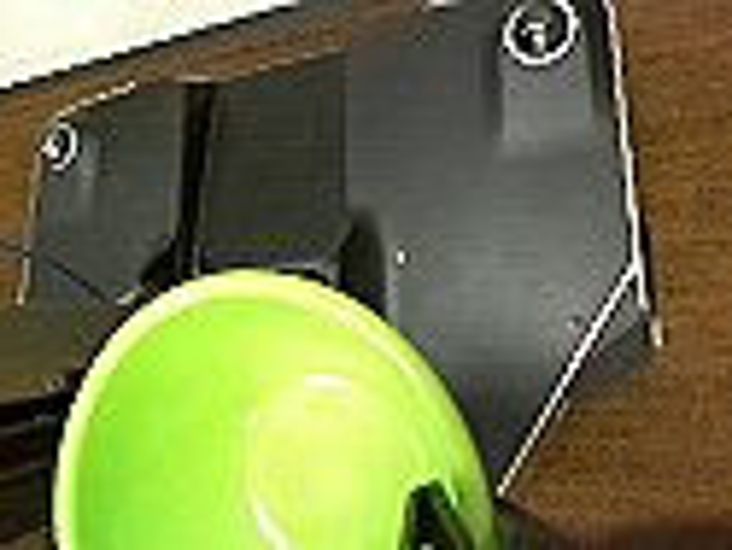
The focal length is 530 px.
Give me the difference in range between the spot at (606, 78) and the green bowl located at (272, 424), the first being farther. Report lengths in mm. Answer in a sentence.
The additional distance from the camera to the spot at (606, 78), beyond the green bowl located at (272, 424), is 221 mm.

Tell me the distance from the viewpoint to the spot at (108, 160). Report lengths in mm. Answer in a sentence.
The photo places the spot at (108, 160) at a depth of 601 mm.

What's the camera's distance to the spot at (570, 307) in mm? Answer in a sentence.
Looking through the camera, the spot at (570, 307) is about 385 mm away.

